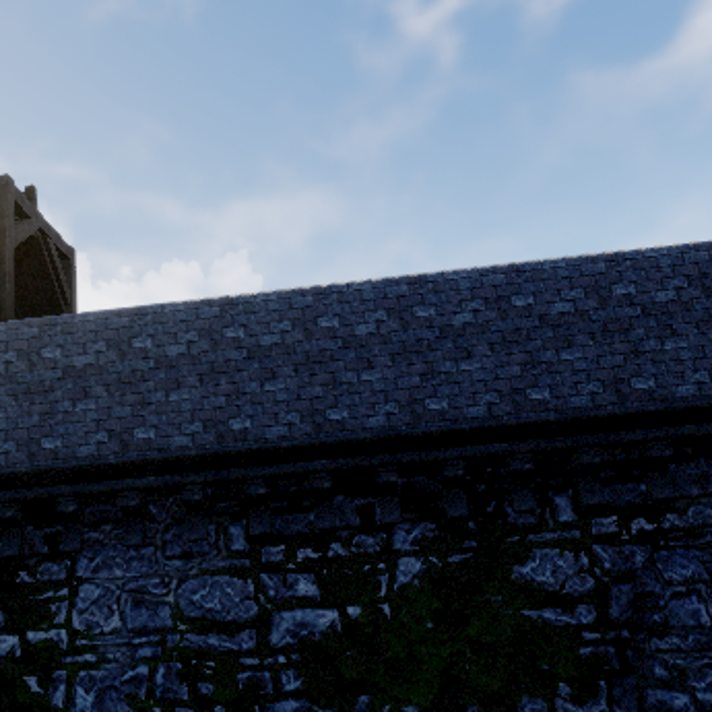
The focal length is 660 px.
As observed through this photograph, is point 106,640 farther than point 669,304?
No

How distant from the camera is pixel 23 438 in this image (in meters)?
9.93

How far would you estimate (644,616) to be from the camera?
9375mm

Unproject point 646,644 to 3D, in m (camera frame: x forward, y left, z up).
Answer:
(9.22, -4.05, -4.08)

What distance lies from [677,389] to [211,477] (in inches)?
277

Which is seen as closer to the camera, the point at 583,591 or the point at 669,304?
the point at 583,591

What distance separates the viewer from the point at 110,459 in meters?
9.77

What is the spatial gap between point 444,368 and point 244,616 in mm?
4854

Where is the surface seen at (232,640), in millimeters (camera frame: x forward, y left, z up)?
(9434, 1881, -4324)

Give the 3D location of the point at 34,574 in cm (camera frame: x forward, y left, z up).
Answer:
(974, 512, -347)

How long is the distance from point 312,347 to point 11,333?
4.97m

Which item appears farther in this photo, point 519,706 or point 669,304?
point 669,304

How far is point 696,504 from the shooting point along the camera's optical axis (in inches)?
397

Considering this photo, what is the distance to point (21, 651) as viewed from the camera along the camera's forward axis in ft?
30.7

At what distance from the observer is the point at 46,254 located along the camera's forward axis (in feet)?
45.9

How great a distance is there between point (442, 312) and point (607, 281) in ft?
8.34

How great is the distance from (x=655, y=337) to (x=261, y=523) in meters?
6.55

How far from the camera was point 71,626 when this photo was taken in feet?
31.1

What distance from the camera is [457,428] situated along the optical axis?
9.90m

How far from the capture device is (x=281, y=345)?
10400 mm

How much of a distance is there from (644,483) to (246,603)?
6287mm
